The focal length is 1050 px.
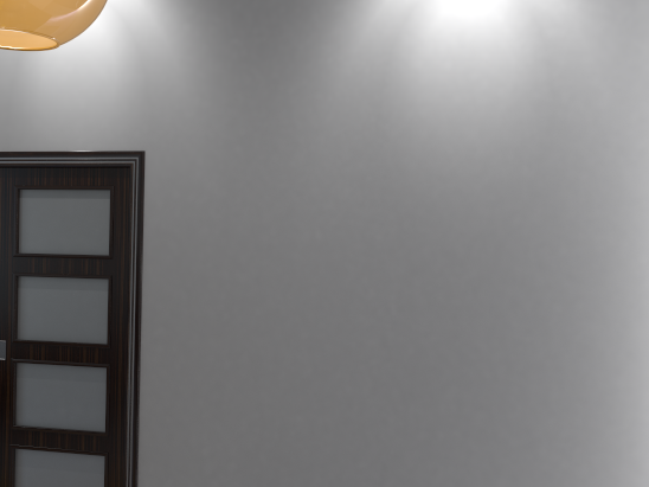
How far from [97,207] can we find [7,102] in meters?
0.74

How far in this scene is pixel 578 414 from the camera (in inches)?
179

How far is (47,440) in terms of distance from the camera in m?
5.48

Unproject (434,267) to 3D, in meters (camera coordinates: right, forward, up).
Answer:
(0.50, 4.81, -0.11)

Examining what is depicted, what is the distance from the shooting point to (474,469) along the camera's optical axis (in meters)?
4.70

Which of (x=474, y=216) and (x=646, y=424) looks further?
(x=474, y=216)

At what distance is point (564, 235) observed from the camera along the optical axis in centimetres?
461

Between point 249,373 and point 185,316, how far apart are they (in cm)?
44

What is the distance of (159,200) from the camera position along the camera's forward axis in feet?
17.4

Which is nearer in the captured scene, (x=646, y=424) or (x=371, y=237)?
(x=646, y=424)

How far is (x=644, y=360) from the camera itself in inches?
176

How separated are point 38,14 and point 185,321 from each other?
11.3 ft

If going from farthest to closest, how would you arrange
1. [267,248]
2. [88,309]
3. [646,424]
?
[88,309]
[267,248]
[646,424]

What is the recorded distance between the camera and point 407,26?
193 inches

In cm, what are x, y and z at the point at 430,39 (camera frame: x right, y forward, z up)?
(49, 486, 93)

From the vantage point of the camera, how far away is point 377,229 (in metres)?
4.91

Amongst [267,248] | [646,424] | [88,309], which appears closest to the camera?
[646,424]

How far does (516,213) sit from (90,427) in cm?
243

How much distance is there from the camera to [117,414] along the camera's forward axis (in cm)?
535

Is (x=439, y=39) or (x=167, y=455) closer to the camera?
(x=439, y=39)

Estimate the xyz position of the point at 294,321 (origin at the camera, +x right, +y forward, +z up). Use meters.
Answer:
(-0.14, 5.03, -0.37)

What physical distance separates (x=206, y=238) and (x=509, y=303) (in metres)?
1.53

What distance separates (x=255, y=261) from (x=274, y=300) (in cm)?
21
